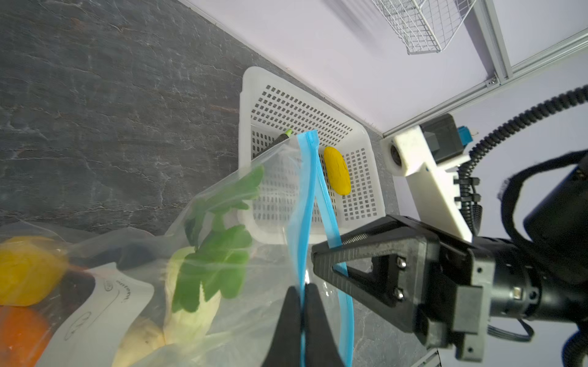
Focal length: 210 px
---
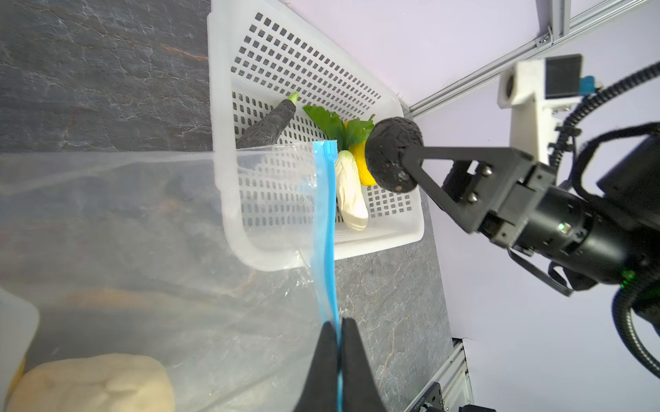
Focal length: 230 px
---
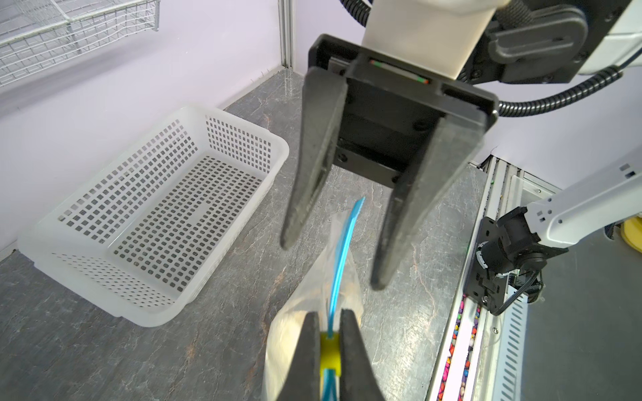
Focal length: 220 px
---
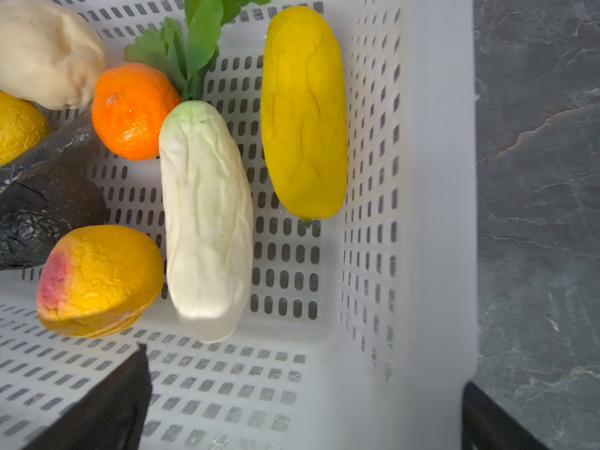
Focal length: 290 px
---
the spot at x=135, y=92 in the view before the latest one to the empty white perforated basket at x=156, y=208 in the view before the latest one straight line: 23.7 centimeters
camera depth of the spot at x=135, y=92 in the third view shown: 47.6 centimeters
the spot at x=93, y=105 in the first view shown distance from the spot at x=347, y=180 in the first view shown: 46.4 centimeters
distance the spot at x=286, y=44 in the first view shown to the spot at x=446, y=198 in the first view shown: 52.7 centimeters
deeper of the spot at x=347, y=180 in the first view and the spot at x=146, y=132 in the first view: The spot at x=347, y=180 in the first view
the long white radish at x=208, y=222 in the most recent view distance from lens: 15.4 centimeters
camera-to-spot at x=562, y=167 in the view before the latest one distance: 58.5 centimeters
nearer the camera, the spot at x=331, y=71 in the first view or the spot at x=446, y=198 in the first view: The spot at x=446, y=198 in the first view
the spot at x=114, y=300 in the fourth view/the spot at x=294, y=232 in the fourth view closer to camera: The spot at x=114, y=300 in the fourth view
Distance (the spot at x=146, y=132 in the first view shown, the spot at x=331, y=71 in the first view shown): 50.4 centimeters
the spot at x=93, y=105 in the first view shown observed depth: 27.0 centimeters
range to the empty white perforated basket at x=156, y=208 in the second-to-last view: 46.0 centimeters
